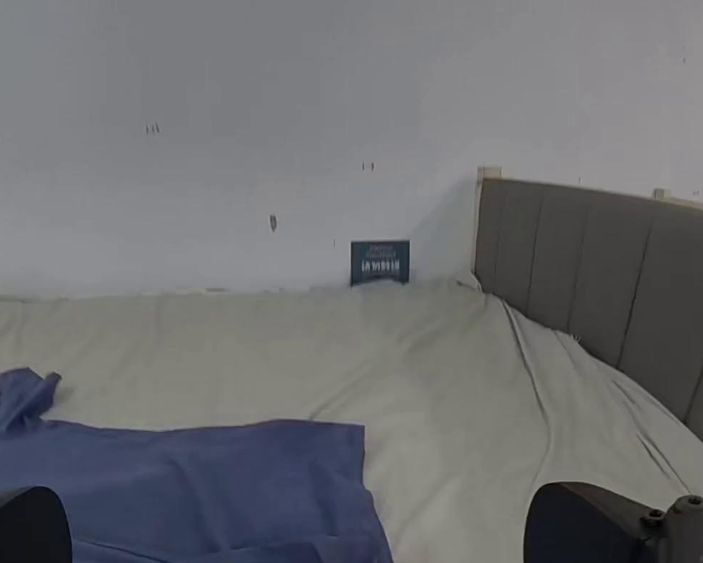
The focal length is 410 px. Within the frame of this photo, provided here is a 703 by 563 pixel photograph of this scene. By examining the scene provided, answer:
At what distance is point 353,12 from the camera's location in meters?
1.004

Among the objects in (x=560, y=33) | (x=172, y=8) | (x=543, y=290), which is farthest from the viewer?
(x=560, y=33)

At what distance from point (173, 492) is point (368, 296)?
2.406ft

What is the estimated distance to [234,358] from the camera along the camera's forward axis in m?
0.681

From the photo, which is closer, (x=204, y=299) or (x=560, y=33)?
(x=204, y=299)

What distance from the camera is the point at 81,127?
0.962 m

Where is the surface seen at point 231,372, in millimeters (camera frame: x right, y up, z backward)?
(-194, -149, -634)

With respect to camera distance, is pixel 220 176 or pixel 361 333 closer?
pixel 361 333

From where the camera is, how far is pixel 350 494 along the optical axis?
37.8 cm

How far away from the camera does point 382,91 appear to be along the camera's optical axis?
3.547 ft

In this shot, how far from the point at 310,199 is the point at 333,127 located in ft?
0.697

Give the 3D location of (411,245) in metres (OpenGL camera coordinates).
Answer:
(0.182, 0.108, -1.215)

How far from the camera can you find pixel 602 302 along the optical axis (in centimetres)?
60.3

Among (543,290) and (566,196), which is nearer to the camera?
(566,196)

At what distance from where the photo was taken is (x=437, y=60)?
42.42 inches

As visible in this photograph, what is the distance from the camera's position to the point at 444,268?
1250 millimetres

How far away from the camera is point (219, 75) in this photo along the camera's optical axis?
99.8 cm

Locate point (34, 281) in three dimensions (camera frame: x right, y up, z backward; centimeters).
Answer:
(-101.6, 0.6, -104.7)

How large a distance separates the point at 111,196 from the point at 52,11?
2.134 feet

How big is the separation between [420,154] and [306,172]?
334mm

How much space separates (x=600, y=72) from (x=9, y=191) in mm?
2011

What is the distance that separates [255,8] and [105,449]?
1119mm

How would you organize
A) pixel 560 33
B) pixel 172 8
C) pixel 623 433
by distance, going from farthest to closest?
pixel 560 33
pixel 172 8
pixel 623 433
